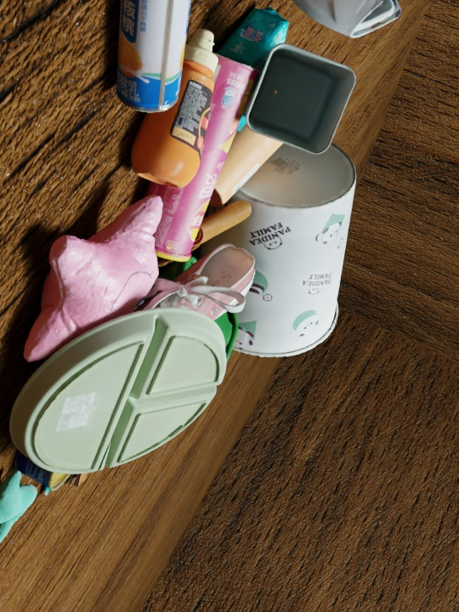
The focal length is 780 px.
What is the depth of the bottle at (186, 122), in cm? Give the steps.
Edges: (198, 28), (167, 185)
Actual size: about 15.2 cm
Size in pixels = sqrt((198 - 167)^2 + (185 - 28)^2) = 160 px
Depth = focal length * actual size / size in pixels = 780 * 15.2 / 160 = 74.1 cm
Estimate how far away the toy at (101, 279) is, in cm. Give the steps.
Edges: (158, 197), (28, 361)
Actual size: about 19.7 cm
Size in pixels = sqrt((158 - 28)^2 + (361 - 197)^2) = 209 px
Depth = focal length * actual size / size in pixels = 780 * 19.7 / 209 = 73.5 cm
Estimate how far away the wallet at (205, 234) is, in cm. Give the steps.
Edges: (158, 266), (248, 202)
Actual size: about 13.3 cm
Size in pixels = sqrt((248 - 158)^2 + (266 - 202)^2) = 110 px
Depth = focal length * actual size / size in pixels = 780 * 13.3 / 110 = 94.3 cm
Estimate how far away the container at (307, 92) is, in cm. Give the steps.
Edges: (316, 54), (283, 143)
Actual size: about 10.0 cm
Size in pixels = sqrt((316 - 283)^2 + (143 - 54)^2) = 95 px
Depth = focal length * actual size / size in pixels = 780 * 10.0 / 95 = 82.1 cm
